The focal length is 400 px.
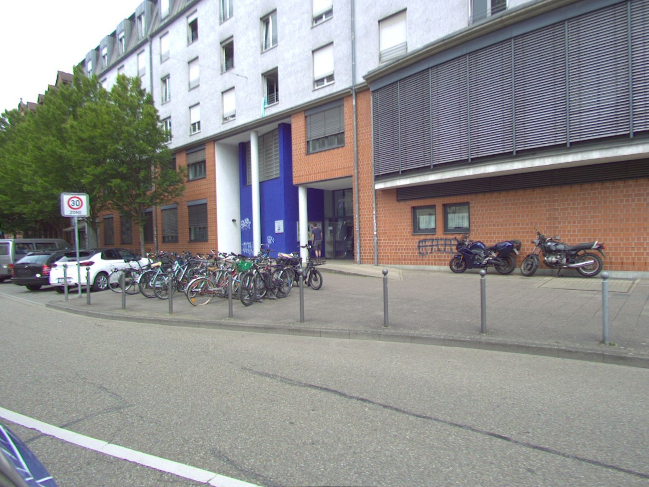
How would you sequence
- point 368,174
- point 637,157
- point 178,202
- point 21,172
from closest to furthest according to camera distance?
point 637,157 < point 368,174 < point 178,202 < point 21,172

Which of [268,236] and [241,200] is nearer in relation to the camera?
[268,236]

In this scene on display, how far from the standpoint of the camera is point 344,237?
2266 cm

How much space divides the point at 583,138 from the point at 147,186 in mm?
19266

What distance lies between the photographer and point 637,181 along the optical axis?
1041 centimetres

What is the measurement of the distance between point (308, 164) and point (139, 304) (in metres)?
10.7

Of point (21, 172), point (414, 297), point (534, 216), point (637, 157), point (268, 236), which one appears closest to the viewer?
point (414, 297)

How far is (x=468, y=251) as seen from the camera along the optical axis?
41.3 ft

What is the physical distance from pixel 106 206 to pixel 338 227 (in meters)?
15.8

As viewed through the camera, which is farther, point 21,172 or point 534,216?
point 21,172

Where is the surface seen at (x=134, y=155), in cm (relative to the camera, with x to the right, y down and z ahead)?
(-940, -426, 2023)

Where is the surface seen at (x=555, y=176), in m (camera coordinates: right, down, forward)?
(6.76, -1.91, 11.72)

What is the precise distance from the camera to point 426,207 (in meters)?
14.7

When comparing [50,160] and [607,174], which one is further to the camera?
[50,160]

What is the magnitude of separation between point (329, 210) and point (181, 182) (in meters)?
8.87

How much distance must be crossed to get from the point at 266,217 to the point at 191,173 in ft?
25.7

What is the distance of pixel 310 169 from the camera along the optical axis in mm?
18429

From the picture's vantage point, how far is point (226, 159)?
24504 mm

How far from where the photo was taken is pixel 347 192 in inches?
895

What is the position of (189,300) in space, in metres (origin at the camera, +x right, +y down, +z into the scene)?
(-3.05, 1.26, 9.22)

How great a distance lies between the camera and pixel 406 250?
49.6 ft

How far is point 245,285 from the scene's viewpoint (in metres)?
9.04

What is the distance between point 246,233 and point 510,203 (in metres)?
15.3
